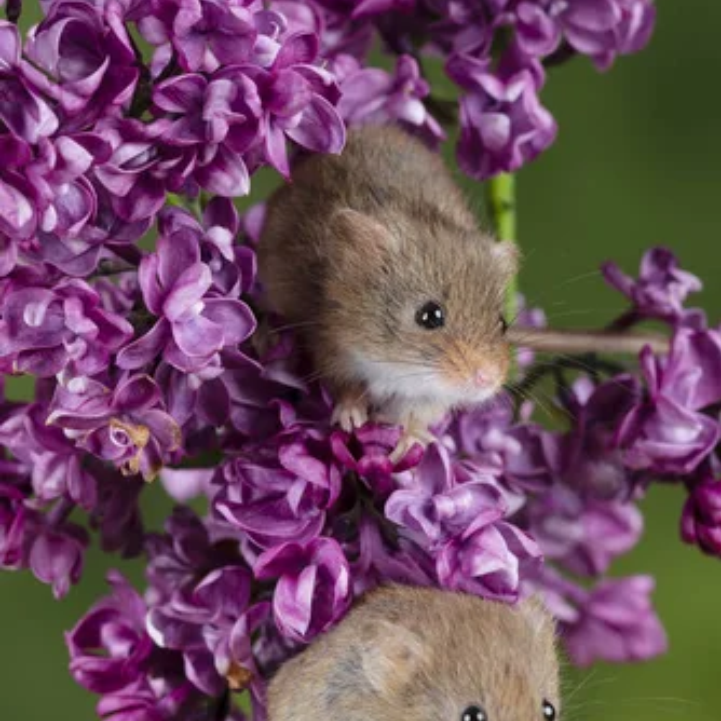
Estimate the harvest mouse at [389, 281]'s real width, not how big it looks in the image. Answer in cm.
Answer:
2.9 cm
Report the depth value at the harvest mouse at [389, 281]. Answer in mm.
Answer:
396 mm
